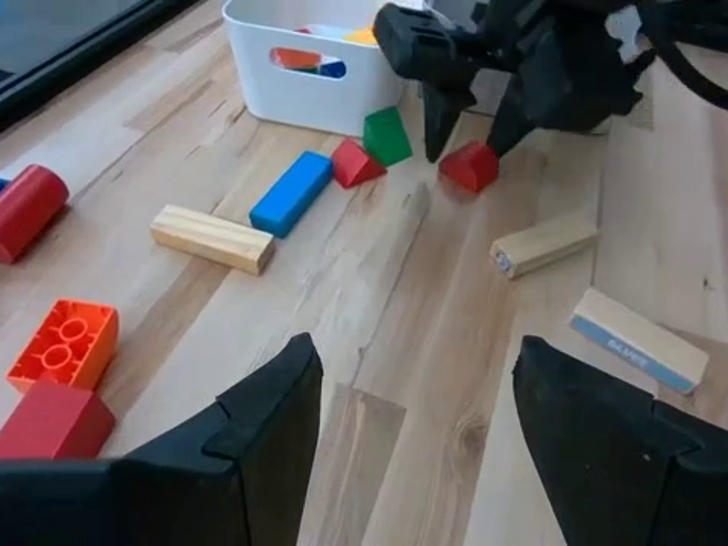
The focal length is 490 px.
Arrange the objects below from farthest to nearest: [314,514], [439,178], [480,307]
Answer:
[439,178] → [480,307] → [314,514]

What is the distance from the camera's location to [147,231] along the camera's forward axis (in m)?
0.328

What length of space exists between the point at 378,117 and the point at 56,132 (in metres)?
0.253

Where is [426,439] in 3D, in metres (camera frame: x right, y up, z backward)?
(0.032, -0.085, -0.251)

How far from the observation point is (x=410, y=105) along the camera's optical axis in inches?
17.47

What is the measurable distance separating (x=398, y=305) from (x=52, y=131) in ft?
1.013

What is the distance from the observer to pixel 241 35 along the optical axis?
1.162ft

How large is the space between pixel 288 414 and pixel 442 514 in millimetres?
183

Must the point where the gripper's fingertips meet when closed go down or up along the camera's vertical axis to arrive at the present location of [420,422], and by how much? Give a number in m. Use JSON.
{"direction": "down", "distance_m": 0.058}

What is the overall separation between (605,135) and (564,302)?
0.210 meters

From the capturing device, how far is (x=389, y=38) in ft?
0.955

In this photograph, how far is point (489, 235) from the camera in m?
0.346

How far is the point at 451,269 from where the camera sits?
0.324 m

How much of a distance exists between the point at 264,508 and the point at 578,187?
1.259 ft

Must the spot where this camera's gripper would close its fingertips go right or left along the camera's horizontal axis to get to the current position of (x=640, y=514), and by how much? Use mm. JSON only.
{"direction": "right", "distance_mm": 25}

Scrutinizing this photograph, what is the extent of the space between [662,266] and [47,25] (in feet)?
9.304

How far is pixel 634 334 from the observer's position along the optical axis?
28.2 centimetres

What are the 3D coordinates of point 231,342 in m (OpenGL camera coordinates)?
(-0.075, -0.039, -0.279)

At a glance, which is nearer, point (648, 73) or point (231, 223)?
point (231, 223)

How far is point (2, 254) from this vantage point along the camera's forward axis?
29.5 cm

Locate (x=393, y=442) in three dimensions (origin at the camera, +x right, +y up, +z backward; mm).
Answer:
(15, -86, -248)

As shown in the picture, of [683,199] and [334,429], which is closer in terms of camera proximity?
[334,429]

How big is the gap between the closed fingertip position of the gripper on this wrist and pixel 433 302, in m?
0.199

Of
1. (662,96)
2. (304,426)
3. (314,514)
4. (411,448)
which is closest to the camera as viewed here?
(304,426)

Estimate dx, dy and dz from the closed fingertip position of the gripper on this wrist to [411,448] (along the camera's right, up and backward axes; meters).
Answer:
(0.013, -0.069, -0.138)

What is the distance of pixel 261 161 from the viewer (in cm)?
38.1

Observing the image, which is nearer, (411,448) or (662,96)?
(411,448)
